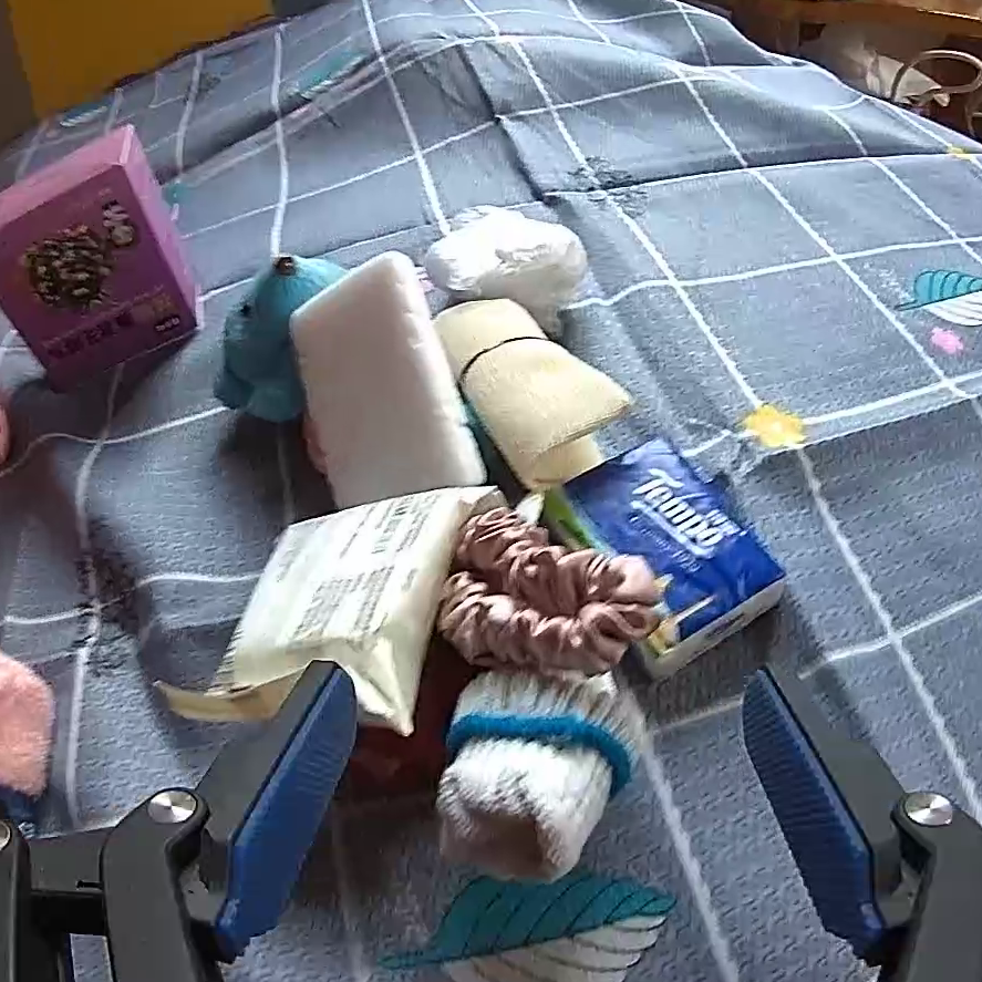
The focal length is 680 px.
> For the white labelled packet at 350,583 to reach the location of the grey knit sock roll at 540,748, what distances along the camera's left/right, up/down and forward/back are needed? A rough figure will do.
5 centimeters right, 4 centimeters down, 3 centimeters back
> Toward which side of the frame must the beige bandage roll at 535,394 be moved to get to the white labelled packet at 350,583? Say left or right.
left
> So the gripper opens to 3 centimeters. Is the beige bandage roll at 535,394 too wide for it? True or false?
true
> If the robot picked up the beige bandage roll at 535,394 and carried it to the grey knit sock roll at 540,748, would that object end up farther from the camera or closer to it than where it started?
closer
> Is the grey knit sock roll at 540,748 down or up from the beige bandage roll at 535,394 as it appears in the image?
down
